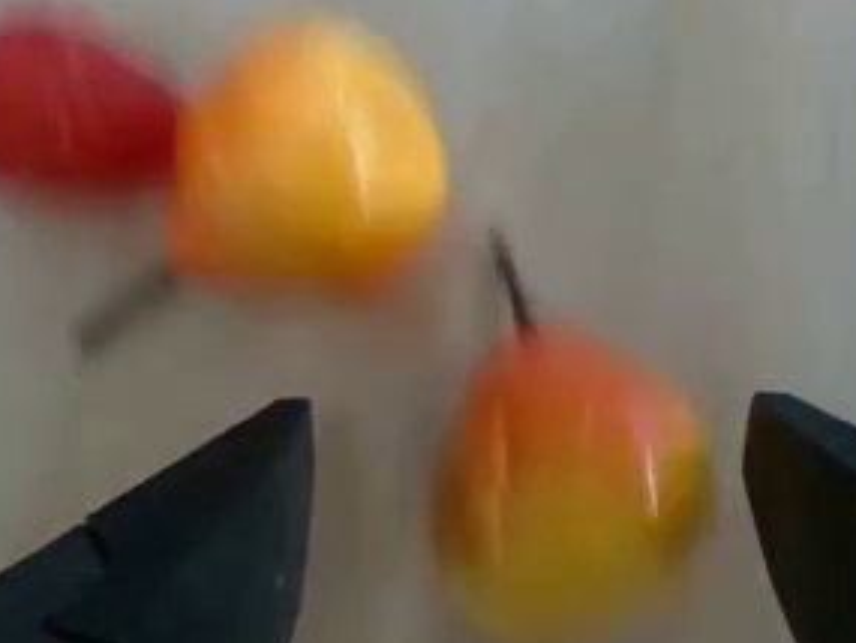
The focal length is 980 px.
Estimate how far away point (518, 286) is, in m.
0.124
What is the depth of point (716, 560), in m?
0.117
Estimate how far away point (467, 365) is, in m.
0.123
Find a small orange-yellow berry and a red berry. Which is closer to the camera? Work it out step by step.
Small orange-yellow berry: at (563, 485), depth ≈ 9.3 cm
Red berry: at (61, 106), depth ≈ 11.3 cm
Compare the depths: 9.3 < 11.3
Closer: small orange-yellow berry
